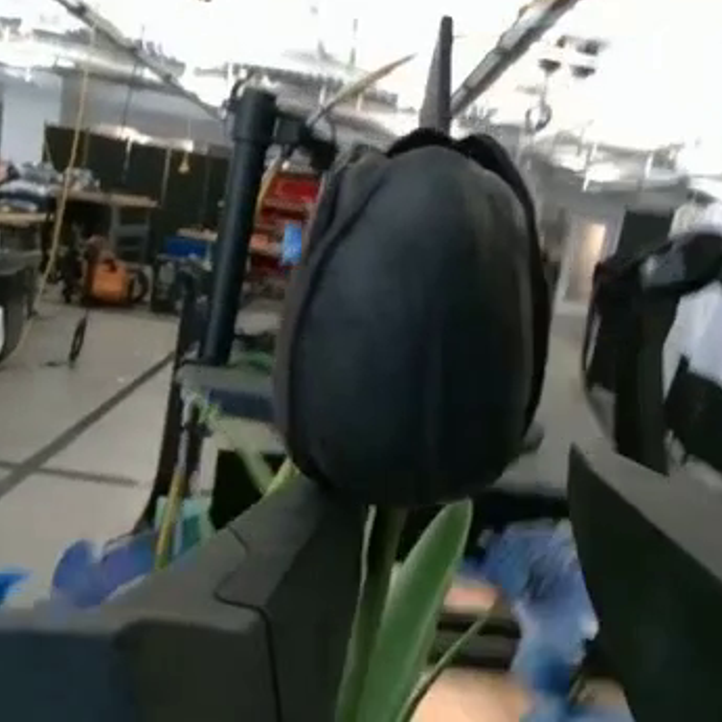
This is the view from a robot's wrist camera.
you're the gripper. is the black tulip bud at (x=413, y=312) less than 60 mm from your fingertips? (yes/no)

Yes.

